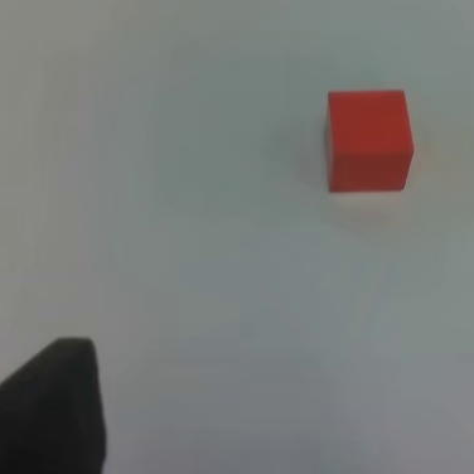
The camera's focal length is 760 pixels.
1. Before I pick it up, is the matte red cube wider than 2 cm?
Yes.
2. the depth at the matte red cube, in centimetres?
37.0 cm.
